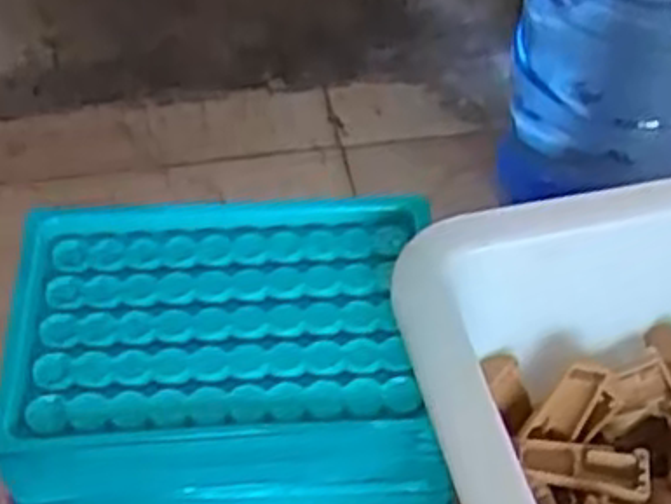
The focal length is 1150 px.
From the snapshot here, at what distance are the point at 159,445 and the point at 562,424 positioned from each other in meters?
0.14

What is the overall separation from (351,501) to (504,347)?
0.08 meters

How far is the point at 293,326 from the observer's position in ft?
1.17

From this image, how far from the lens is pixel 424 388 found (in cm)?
34.0

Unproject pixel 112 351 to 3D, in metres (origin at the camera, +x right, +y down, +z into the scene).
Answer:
(-0.067, 0.030, 0.354)

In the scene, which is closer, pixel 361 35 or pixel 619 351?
pixel 619 351

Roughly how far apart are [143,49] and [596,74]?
1.895ft

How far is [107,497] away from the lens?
0.35 metres

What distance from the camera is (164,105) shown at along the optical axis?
137.8 centimetres

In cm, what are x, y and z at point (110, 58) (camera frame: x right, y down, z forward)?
(-26.8, -23.1, 143.5)

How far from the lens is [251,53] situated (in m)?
1.46

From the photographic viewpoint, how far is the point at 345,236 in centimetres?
38.1

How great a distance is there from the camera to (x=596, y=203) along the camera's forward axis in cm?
37.2

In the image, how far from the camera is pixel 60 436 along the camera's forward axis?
0.33 meters

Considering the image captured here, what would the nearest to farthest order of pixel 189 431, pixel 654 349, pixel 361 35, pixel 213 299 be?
pixel 189 431, pixel 213 299, pixel 654 349, pixel 361 35

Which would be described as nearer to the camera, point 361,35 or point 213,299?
point 213,299

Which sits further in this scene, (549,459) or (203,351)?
(549,459)

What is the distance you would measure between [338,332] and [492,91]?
1.05 meters

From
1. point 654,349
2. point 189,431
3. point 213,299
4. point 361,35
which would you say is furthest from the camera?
point 361,35

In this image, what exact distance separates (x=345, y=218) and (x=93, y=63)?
111.5 cm

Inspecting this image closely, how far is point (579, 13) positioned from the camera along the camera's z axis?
3.637 feet

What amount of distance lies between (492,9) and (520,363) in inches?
42.48

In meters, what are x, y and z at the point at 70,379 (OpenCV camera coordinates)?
(-0.078, 0.038, 0.349)
